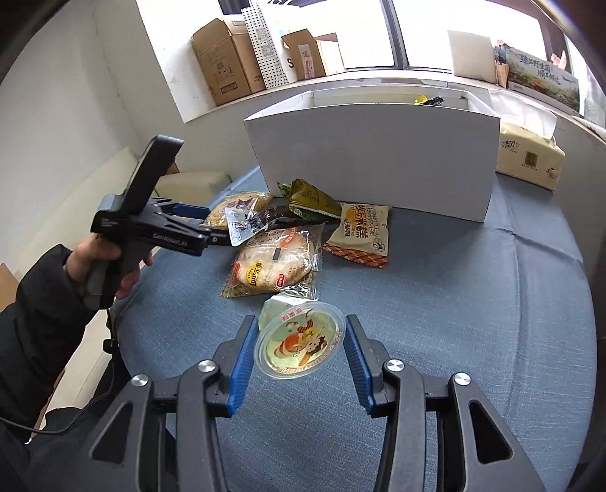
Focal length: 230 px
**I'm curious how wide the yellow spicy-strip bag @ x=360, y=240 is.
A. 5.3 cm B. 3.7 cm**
A

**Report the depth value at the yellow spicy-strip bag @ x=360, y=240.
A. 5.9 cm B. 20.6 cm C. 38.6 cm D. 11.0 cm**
B

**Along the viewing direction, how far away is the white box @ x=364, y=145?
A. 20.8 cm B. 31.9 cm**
A

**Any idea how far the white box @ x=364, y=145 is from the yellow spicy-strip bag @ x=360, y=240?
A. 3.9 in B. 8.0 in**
A

